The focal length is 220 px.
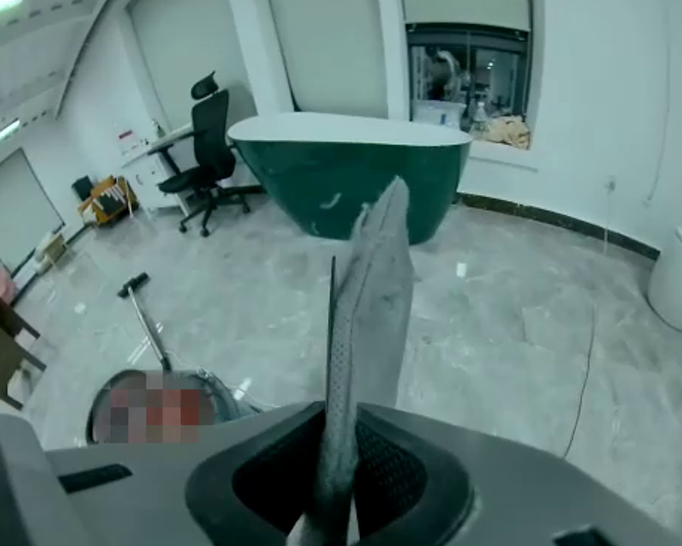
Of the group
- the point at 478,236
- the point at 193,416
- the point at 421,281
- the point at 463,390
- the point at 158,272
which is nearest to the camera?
the point at 193,416

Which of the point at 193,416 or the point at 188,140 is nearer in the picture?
the point at 193,416

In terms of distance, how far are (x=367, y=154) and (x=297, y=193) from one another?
431 millimetres

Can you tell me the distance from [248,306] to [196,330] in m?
0.284

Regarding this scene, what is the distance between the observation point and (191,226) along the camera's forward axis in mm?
1837

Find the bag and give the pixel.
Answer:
(361, 299)

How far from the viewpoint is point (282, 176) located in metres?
1.081

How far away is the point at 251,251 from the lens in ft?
4.446

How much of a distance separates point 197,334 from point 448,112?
1994 mm

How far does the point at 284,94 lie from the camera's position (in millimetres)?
1512

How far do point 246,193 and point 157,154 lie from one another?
0.914 meters

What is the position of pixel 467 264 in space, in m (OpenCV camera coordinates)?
(0.626, -0.048, 1.047)

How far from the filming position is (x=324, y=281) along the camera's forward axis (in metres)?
1.075

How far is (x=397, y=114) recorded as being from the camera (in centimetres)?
129.6

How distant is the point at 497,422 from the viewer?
1.752 ft

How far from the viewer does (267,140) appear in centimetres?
94.3

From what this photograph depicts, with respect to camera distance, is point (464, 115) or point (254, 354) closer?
point (254, 354)

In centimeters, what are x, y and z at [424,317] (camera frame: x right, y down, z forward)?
(33.4, 17.2, 86.3)
